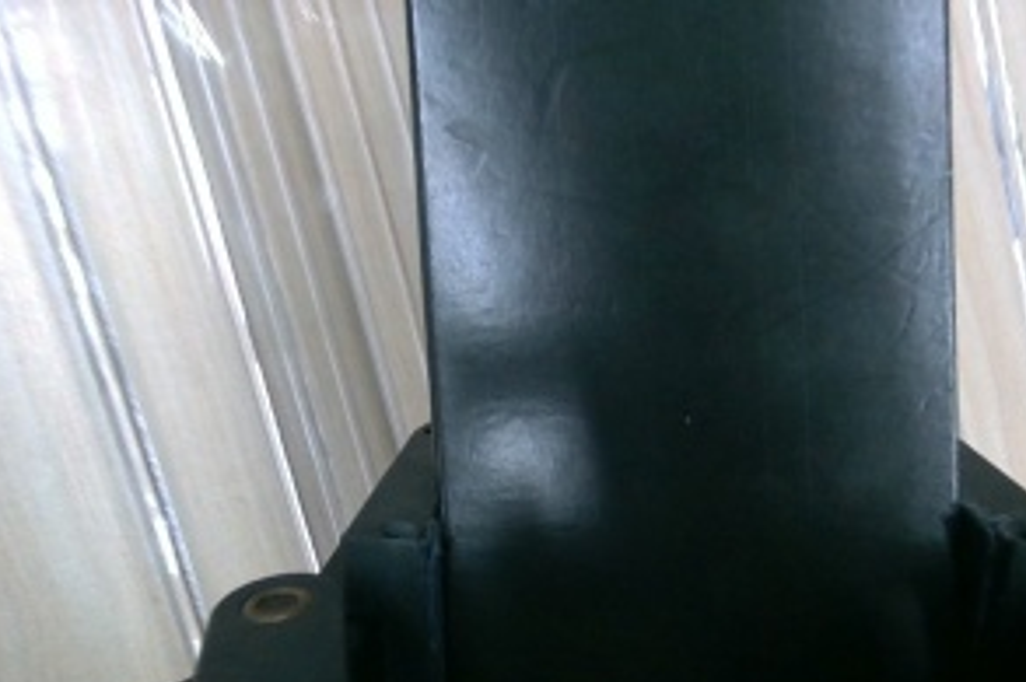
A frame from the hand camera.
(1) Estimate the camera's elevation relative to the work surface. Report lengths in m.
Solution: ~0.197 meters
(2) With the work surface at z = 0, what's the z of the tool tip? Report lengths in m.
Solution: ~0.090 meters
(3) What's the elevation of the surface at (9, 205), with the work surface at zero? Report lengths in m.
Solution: ~0.000 meters
